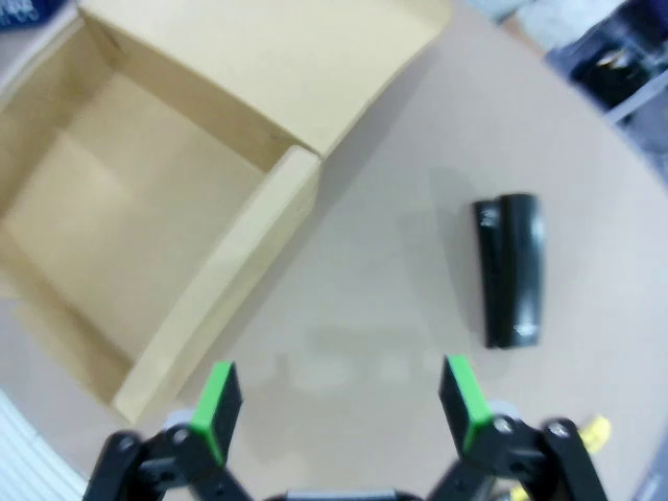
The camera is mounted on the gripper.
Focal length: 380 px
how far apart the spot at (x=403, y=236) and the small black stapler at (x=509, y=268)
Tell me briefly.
Best guess: 8.4 cm.
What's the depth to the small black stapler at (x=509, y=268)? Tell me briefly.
Around 25.1 cm.
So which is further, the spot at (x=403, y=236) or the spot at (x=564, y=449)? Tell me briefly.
I think the spot at (x=403, y=236).
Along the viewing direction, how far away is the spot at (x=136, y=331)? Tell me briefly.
That's 25.0 cm.
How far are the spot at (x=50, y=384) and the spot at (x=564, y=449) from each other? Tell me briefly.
Around 33.5 cm, point to point.
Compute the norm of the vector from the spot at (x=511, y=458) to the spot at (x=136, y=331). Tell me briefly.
~25.6 cm
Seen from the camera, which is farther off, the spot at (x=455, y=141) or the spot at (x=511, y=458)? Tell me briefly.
The spot at (x=455, y=141) is the more distant one.
